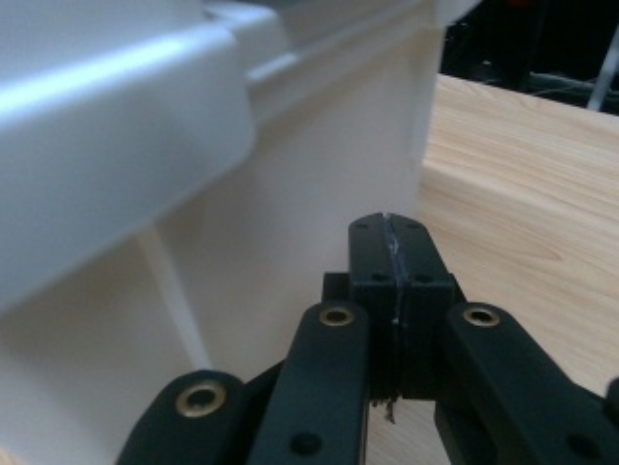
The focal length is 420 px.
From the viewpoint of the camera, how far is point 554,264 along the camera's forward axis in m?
0.198

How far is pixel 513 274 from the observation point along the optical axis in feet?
0.641

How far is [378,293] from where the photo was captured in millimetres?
77

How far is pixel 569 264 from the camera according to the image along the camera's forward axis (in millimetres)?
197

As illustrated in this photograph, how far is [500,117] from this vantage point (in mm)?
318

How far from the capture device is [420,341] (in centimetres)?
7.8

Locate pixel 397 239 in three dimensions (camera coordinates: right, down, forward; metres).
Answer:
(0.020, 0.002, 0.093)

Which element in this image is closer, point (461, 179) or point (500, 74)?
point (461, 179)

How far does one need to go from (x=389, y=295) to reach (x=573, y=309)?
145mm

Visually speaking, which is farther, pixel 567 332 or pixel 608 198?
pixel 608 198

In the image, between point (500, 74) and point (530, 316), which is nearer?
point (530, 316)

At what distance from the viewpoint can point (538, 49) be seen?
1356 mm

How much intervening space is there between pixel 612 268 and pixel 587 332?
4.7 cm

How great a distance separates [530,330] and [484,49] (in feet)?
5.298

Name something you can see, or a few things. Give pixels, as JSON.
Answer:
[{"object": "box", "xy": [252, 241]}]

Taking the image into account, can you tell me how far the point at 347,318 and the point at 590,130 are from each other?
0.314 m

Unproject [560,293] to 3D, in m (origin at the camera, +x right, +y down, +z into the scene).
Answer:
(0.115, 0.028, 0.185)

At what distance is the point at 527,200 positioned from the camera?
0.237m
